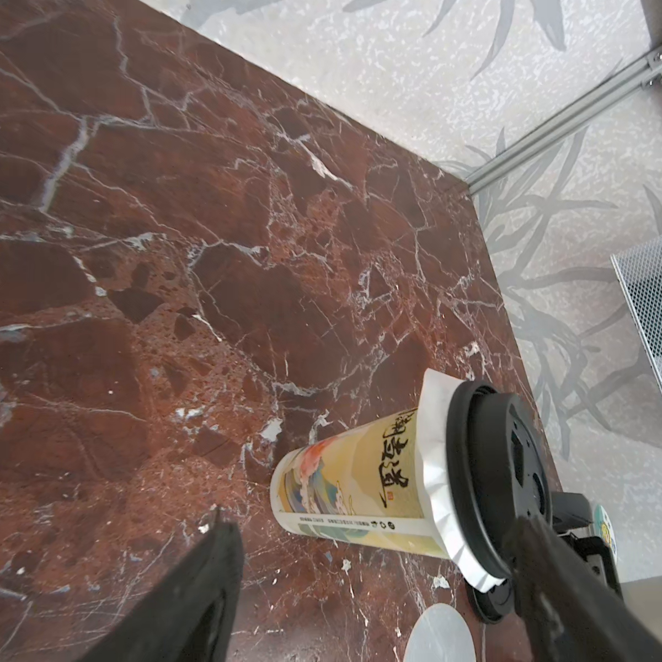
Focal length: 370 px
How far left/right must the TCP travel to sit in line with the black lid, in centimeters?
right by 5.4cm
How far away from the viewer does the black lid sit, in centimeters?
16.3cm
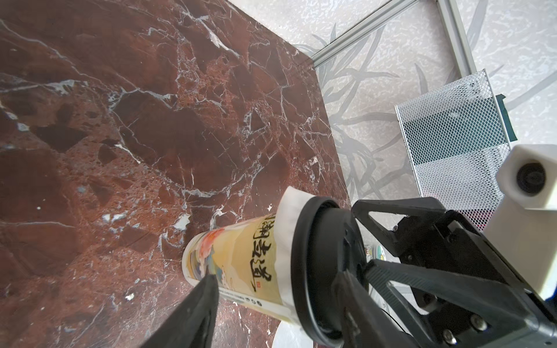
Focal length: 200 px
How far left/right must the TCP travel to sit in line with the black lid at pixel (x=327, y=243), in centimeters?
right by 3.0cm
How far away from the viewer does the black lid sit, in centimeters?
11.6cm
